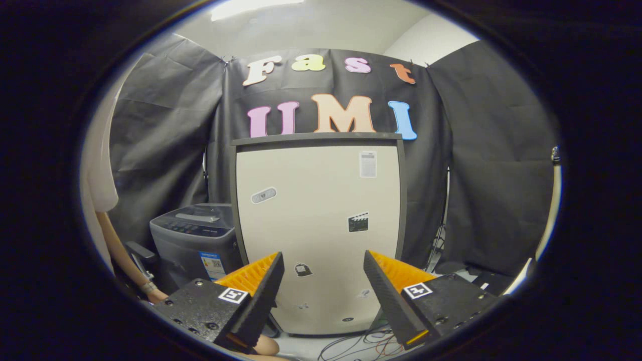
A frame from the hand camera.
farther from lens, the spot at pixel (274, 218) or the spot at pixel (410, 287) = spot at pixel (274, 218)
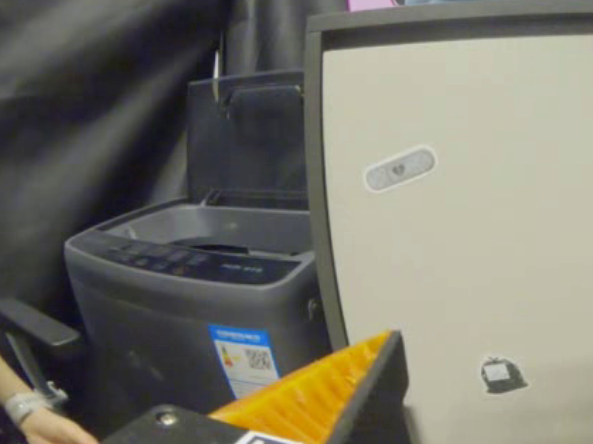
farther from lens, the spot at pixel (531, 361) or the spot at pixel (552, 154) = spot at pixel (531, 361)
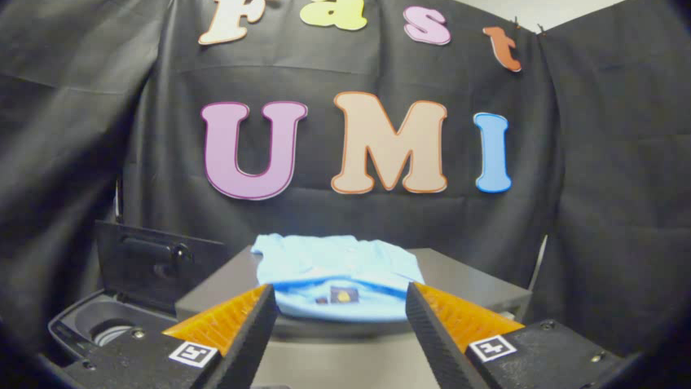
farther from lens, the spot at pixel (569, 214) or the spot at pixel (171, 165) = spot at pixel (569, 214)
